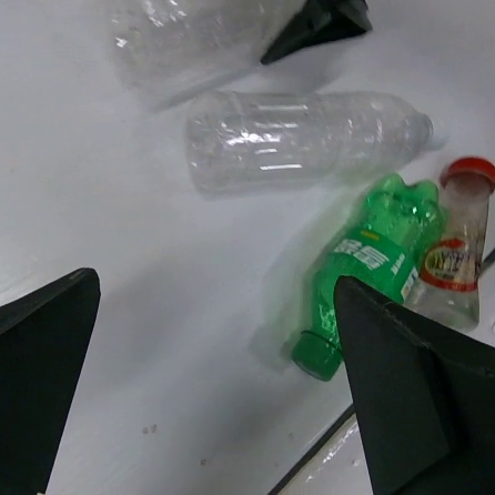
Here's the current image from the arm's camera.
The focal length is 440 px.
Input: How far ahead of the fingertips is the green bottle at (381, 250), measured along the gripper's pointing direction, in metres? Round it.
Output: 0.09 m
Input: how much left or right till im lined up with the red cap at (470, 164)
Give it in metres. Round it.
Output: right: 0.21 m
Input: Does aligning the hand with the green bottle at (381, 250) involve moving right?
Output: yep
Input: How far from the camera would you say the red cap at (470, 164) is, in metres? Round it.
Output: 0.37 m
